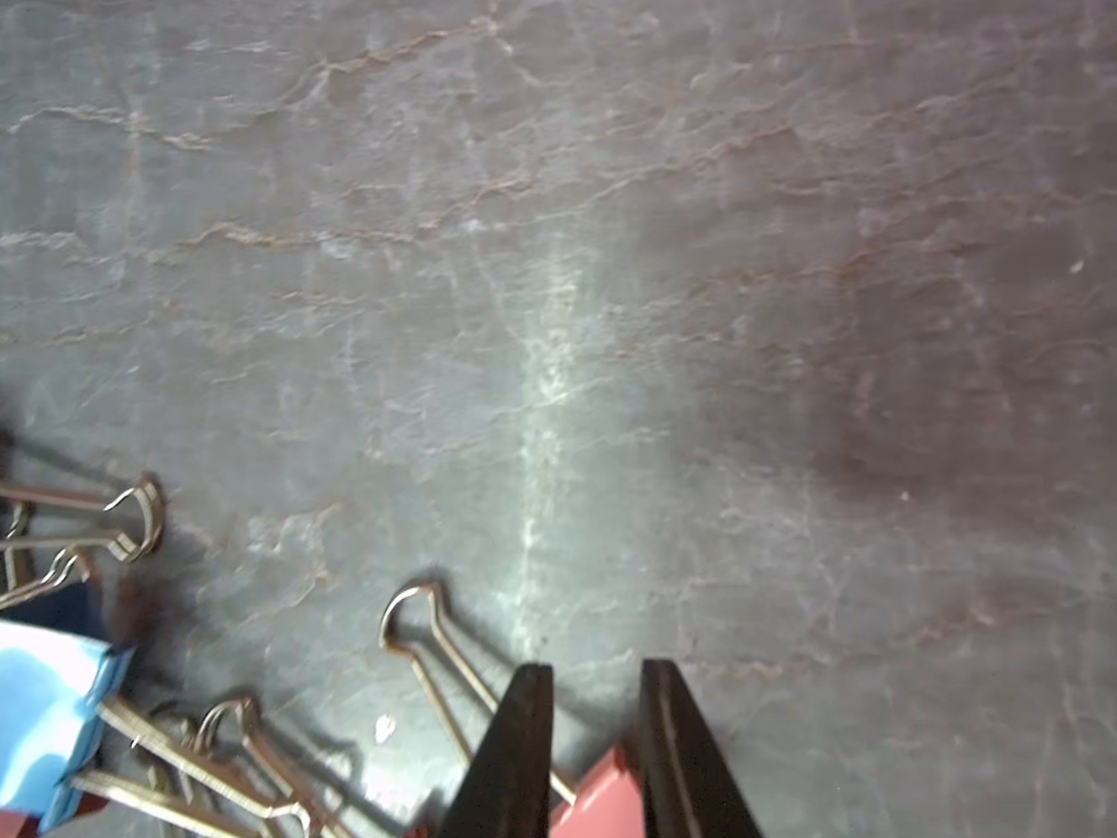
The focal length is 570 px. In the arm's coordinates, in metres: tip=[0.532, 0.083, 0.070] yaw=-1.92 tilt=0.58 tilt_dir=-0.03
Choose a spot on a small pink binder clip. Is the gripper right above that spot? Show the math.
Small pink binder clip: at (599, 824)
Spot straight below the gripper: (633, 603)
Offset right in the picture: about -0.007 m
Offset up in the picture: about -0.045 m
Picture right, in the arm's axes = (cos(yaw), sin(yaw)) = (cos(-1.92), sin(-1.92)) = (-0.342, -0.940)
Picture up, in the arm's axes = (-sin(yaw), cos(yaw)) = (0.940, -0.342)
Move = offset right * picture right + offset up * picture up = -0.007 * (-0.342, -0.940) + (-0.045) * (0.940, -0.342) = (-0.040, 0.022) m
Target = tip + move = (0.532, 0.083) + (-0.040, 0.022) = (0.492, 0.105) m
Length of the move = sqrt((-0.040)^2 + 0.022^2) = 0.046 m
Lined up (within 0.02 m)? 0.046 >= 0.02, so no
